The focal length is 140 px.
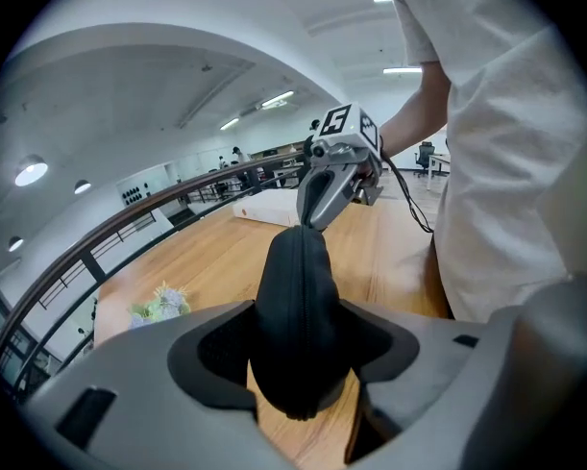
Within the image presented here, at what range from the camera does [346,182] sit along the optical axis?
168 mm

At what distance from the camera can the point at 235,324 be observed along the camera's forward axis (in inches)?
3.12

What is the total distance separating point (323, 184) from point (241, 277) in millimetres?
261

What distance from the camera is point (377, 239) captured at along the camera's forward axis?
0.346m

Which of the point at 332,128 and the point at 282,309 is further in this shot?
the point at 332,128

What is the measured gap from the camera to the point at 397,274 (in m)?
0.245

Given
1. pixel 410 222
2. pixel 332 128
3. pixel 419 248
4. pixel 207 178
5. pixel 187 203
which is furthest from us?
pixel 187 203

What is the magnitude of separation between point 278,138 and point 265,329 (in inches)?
233.19

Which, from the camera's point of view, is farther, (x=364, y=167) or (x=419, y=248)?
(x=419, y=248)

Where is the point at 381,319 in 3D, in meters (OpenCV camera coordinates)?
(0.052, 0.050, 0.071)

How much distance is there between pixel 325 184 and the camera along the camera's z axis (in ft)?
0.706

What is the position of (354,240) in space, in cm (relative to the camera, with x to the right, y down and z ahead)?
(16.0, 1.6, 36.0)

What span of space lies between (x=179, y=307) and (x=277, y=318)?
0.240 meters

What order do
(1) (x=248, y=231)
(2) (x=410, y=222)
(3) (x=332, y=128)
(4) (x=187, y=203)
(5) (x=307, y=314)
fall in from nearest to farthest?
1. (5) (x=307, y=314)
2. (3) (x=332, y=128)
3. (2) (x=410, y=222)
4. (1) (x=248, y=231)
5. (4) (x=187, y=203)

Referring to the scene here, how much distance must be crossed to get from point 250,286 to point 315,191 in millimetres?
226

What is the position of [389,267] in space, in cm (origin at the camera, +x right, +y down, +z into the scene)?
(19.7, 6.9, 26.3)

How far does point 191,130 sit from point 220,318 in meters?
6.567

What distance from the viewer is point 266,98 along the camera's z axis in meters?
3.586

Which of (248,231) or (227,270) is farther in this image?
(248,231)

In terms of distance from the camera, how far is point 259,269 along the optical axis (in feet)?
1.080

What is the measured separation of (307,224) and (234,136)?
682.1cm

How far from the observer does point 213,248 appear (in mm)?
446

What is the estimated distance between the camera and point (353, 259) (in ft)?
1.009
